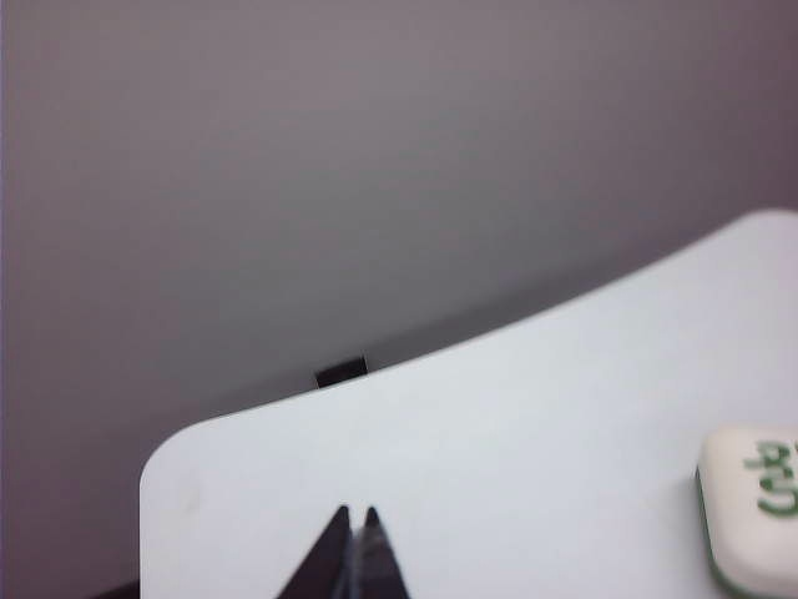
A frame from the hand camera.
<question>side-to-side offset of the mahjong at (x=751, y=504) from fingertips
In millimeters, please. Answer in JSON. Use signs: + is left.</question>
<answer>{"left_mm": -197}</answer>
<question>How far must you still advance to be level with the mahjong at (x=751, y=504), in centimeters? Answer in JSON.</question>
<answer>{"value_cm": 15.8}</answer>
